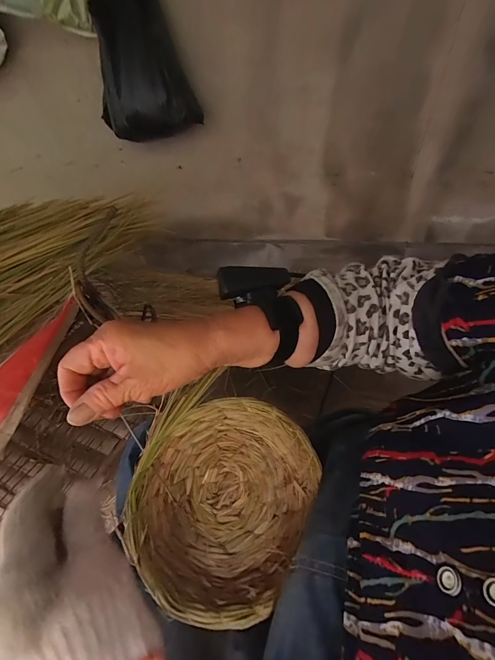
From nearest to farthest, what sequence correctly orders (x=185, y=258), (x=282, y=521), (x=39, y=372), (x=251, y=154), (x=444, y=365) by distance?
(x=444, y=365) → (x=282, y=521) → (x=39, y=372) → (x=251, y=154) → (x=185, y=258)

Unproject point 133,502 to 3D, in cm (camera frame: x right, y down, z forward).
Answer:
(-10.0, 15.1, 27.1)

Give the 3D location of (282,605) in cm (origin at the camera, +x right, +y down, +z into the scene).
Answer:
(2.7, 21.5, 24.0)

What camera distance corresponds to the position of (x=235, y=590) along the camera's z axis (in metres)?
0.270

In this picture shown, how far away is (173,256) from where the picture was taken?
3.994 feet

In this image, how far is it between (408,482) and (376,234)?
0.932m

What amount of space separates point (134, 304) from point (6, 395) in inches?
32.18

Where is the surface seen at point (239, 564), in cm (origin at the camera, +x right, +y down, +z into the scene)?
(-0.8, 22.3, 29.4)

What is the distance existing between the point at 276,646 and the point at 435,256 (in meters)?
1.078

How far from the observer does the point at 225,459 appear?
33.7cm

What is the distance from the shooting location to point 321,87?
73.4 centimetres

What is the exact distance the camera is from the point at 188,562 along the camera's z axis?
28.5 centimetres

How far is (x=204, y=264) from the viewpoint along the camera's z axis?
123.6 centimetres

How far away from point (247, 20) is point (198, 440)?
39.79 inches

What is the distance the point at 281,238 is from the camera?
3.552 ft

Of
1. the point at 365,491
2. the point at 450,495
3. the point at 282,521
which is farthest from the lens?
the point at 282,521

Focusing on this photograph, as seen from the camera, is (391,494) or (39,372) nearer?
(391,494)

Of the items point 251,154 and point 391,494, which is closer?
point 391,494

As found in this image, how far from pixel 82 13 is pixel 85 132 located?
0.277 metres

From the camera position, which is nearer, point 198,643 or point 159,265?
point 198,643

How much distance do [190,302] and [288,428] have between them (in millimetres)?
933

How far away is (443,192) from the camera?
872mm

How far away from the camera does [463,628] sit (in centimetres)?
15.0
